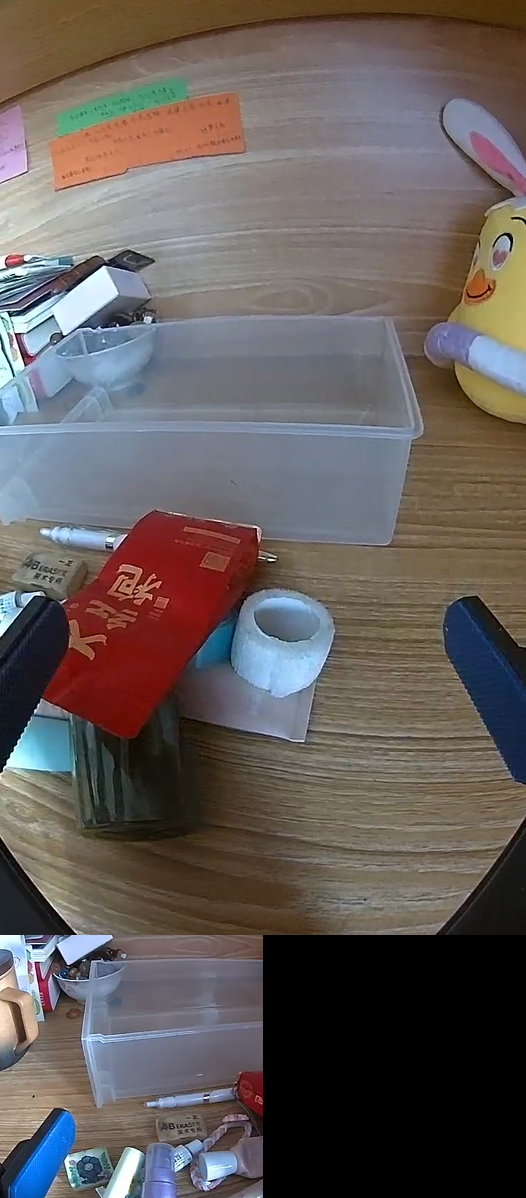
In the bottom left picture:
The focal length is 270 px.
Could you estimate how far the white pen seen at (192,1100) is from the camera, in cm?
23.6 centimeters
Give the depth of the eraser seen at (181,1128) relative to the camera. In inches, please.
8.4 inches
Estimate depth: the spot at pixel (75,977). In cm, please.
35.0 centimeters
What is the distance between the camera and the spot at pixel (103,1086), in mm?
236 millimeters
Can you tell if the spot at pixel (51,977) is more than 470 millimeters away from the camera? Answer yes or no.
no
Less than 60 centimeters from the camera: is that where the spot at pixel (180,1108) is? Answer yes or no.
yes
